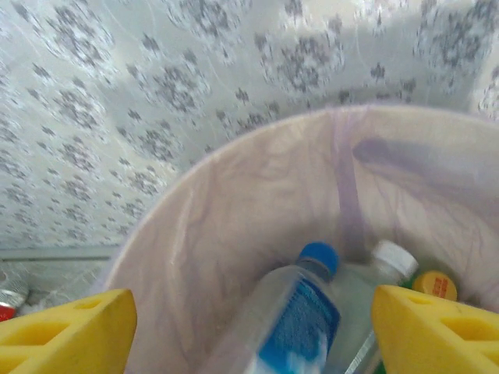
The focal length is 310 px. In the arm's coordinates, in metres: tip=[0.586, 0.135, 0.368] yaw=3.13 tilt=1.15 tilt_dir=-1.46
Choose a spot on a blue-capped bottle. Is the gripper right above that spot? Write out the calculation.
Blue-capped bottle: pixel (300, 312)
Going straight down, the gripper lands at: (303, 360)
Offset right in the image ~ 0.002 m
Offset up in the image ~ 0.025 m
Image right, in the arm's axes = (cos(yaw), sin(yaw)) = (cos(3.13), sin(3.13)) = (-1.000, 0.012)
Image up, in the arm's axes = (-sin(yaw), cos(yaw)) = (-0.012, -1.000)
Move = offset right * image right + offset up * image up = 0.002 * (-1.000, 0.012) + 0.025 * (-0.012, -1.000) = (-0.002, -0.025) m
Goal = tip + move = (0.586, 0.135) + (-0.002, -0.025) = (0.584, 0.110) m
Length of the move = sqrt((-0.002)**2 + (-0.025)**2) = 0.025 m
Lined up (within 0.02 m)? 0.025 >= 0.02, so no
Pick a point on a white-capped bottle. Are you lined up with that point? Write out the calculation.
White-capped bottle: pixel (390, 261)
Going straight down, the gripper lands at: (303, 360)
Offset right in the image ~ 0.069 m
Offset up in the image ~ 0.073 m
Image right, in the arm's axes = (cos(yaw), sin(yaw)) = (cos(3.13), sin(3.13)) = (-1.000, 0.012)
Image up, in the arm's axes = (-sin(yaw), cos(yaw)) = (-0.012, -1.000)
Move = offset right * image right + offset up * image up = 0.069 * (-1.000, 0.012) + 0.073 * (-0.012, -1.000) = (-0.070, -0.072) m
Goal = tip + move = (0.586, 0.135) + (-0.070, -0.072) = (0.516, 0.063) m
Length of the move = sqrt((-0.070)**2 + (-0.072)**2) = 0.100 m
Lined up (within 0.02 m)? 0.100 >= 0.02, so no
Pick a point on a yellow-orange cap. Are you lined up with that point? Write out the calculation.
Yellow-orange cap: pixel (434, 284)
Going straight down, the gripper lands at: (303, 360)
Offset right in the image ~ 0.103 m
Offset up in the image ~ 0.062 m
Image right, in the arm's axes = (cos(yaw), sin(yaw)) = (cos(3.13), sin(3.13)) = (-1.000, 0.012)
Image up, in the arm's axes = (-sin(yaw), cos(yaw)) = (-0.012, -1.000)
Move = offset right * image right + offset up * image up = 0.103 * (-1.000, 0.012) + 0.062 * (-0.012, -1.000) = (-0.104, -0.061) m
Goal = tip + move = (0.586, 0.135) + (-0.104, -0.061) = (0.482, 0.074) m
Length of the move = sqrt((-0.104)**2 + (-0.061)**2) = 0.121 m
Lined up (within 0.02 m)? 0.121 >= 0.02, so no
